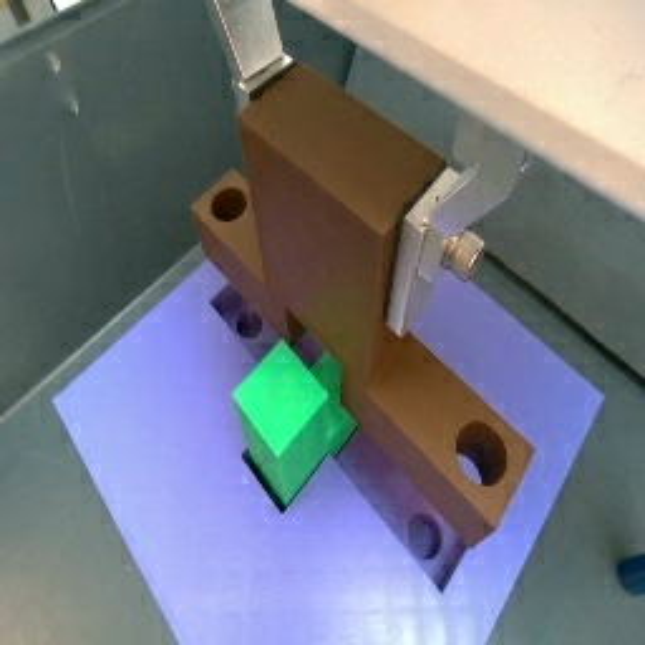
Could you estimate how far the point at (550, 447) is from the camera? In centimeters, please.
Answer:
21.5 centimeters
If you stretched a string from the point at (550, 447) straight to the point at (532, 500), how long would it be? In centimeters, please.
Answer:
2.7 centimeters
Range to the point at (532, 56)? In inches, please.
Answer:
2.4 inches
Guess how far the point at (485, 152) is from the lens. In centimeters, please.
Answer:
9.1 centimeters
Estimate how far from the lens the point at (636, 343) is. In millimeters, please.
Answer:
286 millimeters
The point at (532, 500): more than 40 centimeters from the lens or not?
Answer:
no
